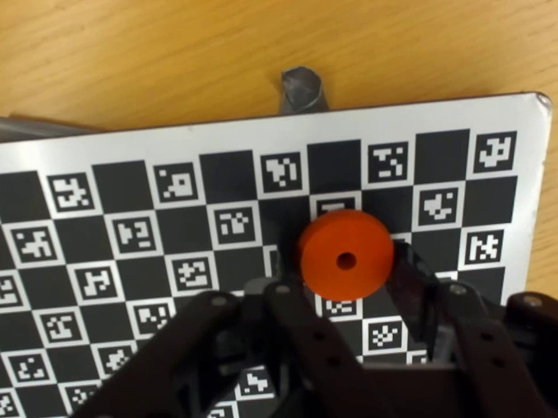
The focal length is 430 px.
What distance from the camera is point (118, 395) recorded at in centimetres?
8.4

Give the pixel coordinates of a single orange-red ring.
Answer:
(347, 235)

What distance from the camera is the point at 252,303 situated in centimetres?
12.7

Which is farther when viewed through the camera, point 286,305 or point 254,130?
point 254,130

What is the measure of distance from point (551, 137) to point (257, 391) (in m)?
0.17

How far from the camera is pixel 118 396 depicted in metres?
0.08

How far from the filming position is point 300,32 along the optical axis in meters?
0.16

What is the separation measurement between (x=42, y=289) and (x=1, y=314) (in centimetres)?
2.3

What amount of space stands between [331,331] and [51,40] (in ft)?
0.49

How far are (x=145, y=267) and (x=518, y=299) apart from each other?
132 mm

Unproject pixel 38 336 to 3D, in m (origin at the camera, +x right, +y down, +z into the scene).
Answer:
(-0.104, 0.055, 0.182)

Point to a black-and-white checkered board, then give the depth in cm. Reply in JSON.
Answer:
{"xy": [237, 169], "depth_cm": 15.9}

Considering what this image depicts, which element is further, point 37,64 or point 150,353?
point 37,64

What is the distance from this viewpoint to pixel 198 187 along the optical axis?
16.1cm

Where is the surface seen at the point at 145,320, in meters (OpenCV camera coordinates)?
(-0.058, 0.048, 0.182)

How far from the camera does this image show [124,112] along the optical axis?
0.557 feet

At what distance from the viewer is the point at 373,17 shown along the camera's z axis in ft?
0.54

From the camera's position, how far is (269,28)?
163 mm

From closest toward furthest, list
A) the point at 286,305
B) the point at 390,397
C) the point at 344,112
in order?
the point at 390,397 < the point at 286,305 < the point at 344,112
